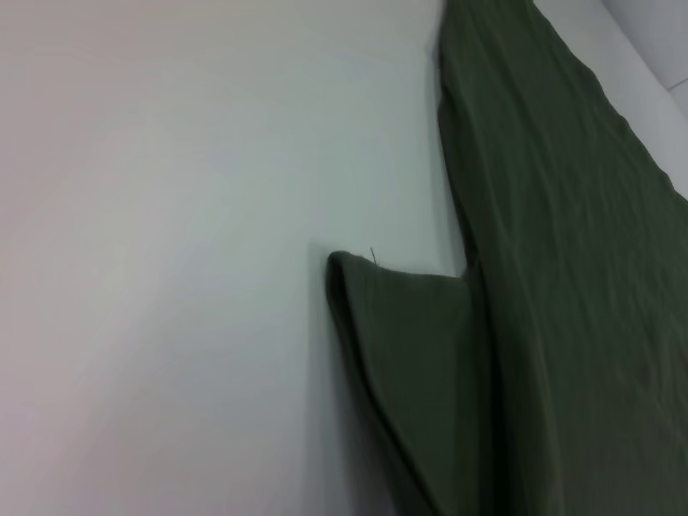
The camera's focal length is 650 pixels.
Which is further into the scene, the spot at (474,103) or the spot at (325,165)? -> the spot at (474,103)
Which is further into the scene, the spot at (542,389) or the spot at (640,387)? -> the spot at (640,387)
Which is further into the scene, the spot at (94,416) or the spot at (80,61)? -> the spot at (80,61)
What's the camera's distance to the spot at (18,300)? -> about 15.0 centimetres
Find the real distance, not the image one, between the spot at (94,416) and the spot at (640,387). -> about 34.8 centimetres
How far is the spot at (325,165) to the spot at (18,300)? -> about 14.0 centimetres
Now find how far the spot at (474,103) is from the spot at (542,389). -> about 19.3 centimetres
